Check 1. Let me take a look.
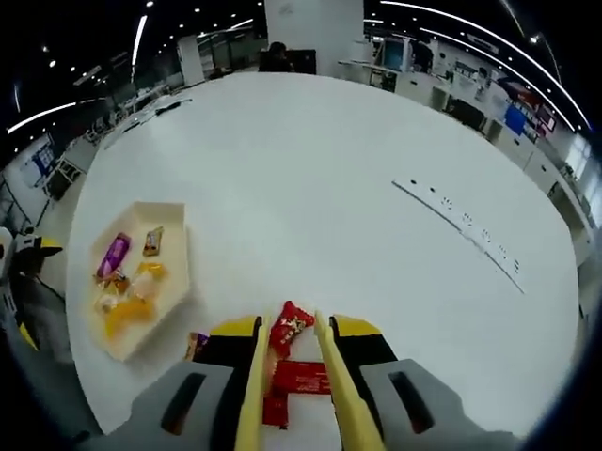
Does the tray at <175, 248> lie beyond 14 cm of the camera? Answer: Yes.
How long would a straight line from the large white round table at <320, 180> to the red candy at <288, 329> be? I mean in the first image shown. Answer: Measured in 3D, the distance from the large white round table at <320, 180> to the red candy at <288, 329> is 19.9 cm.
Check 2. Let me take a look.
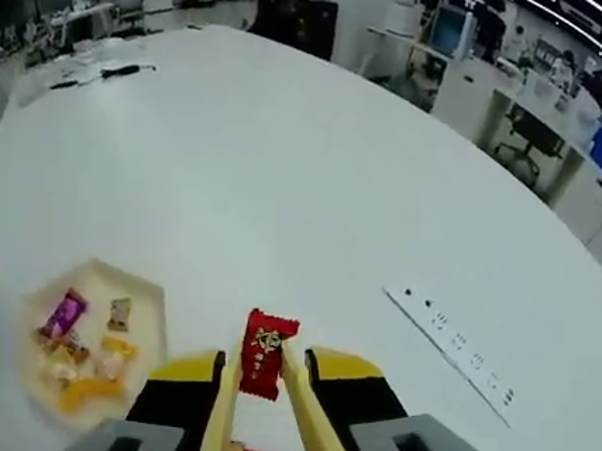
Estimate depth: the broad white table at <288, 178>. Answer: The broad white table at <288, 178> appears at a camera distance of 51.7 cm.
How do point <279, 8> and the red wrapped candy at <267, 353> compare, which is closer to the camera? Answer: Checking point <279, 8> against the red wrapped candy at <267, 353>, the one with less depth is the red wrapped candy at <267, 353>.
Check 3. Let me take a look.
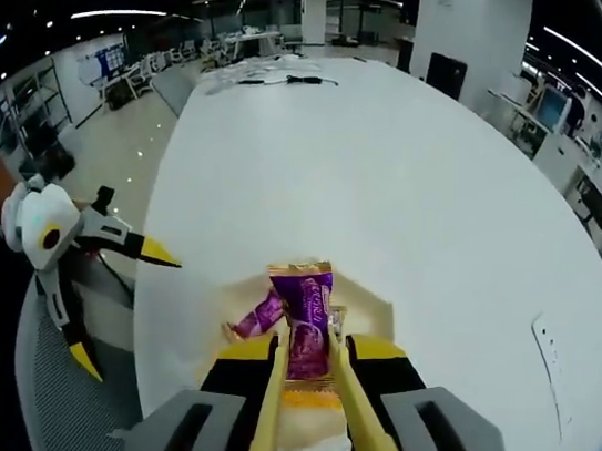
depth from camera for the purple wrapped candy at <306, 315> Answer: The depth of the purple wrapped candy at <306, 315> is 12.2 cm.
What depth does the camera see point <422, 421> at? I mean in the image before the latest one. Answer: Judging by eye, point <422, 421> is 5.7 cm from the camera.
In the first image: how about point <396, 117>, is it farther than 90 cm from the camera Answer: No.
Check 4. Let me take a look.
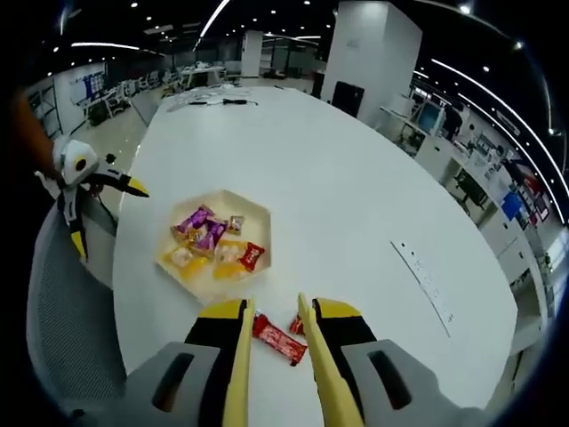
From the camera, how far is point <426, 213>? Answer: Point <426, 213> lies at roughly 47.7 cm from the camera.
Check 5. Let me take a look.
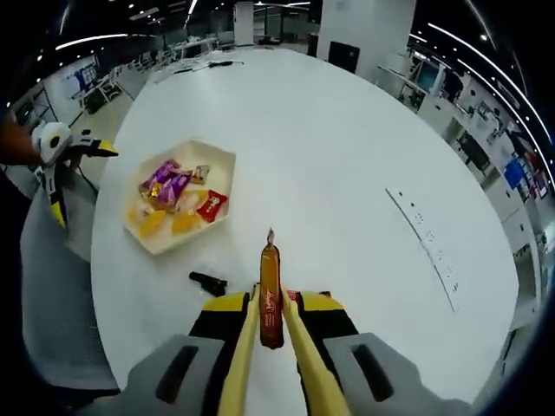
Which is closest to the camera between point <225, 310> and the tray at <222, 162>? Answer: Comparing how far point <225, 310> and the tray at <222, 162> are from the camera, the nearer is point <225, 310>.
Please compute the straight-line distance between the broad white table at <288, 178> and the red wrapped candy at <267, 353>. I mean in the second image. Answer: The red wrapped candy at <267, 353> lies at a distance from the broad white table at <288, 178> of about 42.2 cm.
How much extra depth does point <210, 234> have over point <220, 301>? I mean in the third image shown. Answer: Point <210, 234> is farther from the camera than point <220, 301> by 9.8 cm.
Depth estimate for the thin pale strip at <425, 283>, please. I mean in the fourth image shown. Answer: The distance from the camera to the thin pale strip at <425, 283> is 31.1 cm.
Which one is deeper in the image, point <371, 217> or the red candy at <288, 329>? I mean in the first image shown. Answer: Of the two, the red candy at <288, 329> and point <371, 217>, the farther is point <371, 217>.
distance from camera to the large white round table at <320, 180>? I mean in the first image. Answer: Measured from the camera, the large white round table at <320, 180> is 27.0 cm away.
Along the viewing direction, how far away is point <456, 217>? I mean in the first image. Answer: From where the picture was taken, point <456, 217> is about 21.9 cm away.
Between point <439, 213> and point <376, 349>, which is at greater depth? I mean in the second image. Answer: Between point <439, 213> and point <376, 349>, the more distant from the lens is point <439, 213>.
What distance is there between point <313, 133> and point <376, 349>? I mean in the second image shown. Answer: A straight line from point <313, 133> to point <376, 349> would be 46.5 cm long.
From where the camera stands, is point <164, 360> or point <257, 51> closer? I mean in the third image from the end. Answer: Of the two, point <164, 360> and point <257, 51>, the one nearest the camera is point <164, 360>.
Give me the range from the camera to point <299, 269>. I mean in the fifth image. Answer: Point <299, 269> sits 22.7 cm from the camera.
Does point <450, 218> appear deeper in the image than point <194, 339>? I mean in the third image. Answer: Yes.
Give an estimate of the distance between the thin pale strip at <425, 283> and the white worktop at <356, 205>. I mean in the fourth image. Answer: The thin pale strip at <425, 283> and the white worktop at <356, 205> sit about 26.2 cm from each other.
